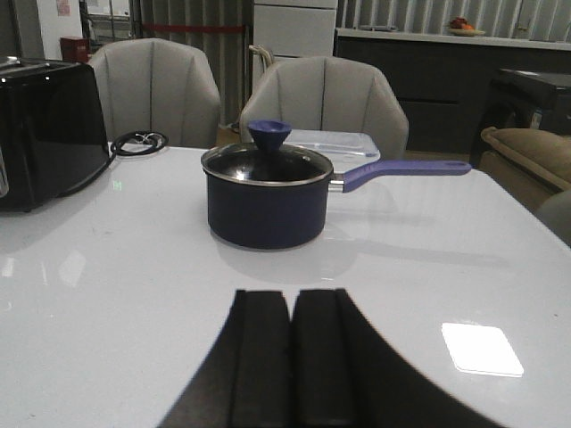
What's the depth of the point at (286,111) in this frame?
1352 mm
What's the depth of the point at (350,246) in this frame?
571 mm
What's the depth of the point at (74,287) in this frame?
455 mm
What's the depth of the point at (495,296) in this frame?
485 mm
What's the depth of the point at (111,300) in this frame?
438 mm
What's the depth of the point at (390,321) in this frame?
432 mm
